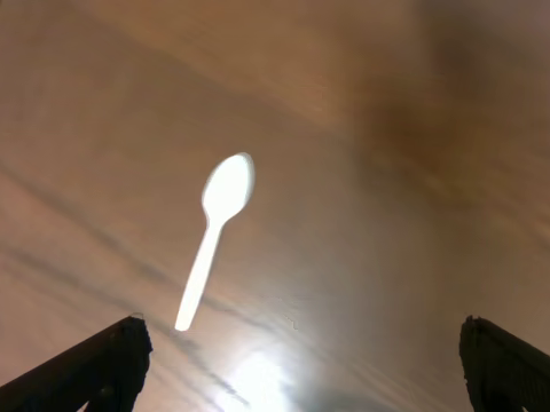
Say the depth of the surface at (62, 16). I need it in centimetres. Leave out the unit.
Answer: 40.7
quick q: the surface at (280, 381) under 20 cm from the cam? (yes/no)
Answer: no
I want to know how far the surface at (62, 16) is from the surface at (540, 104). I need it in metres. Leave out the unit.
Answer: 0.485
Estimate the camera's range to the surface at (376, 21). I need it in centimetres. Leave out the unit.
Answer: 35.0
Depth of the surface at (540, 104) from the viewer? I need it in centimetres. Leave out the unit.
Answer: 31.7
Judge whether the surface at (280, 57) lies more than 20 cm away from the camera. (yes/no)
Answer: yes
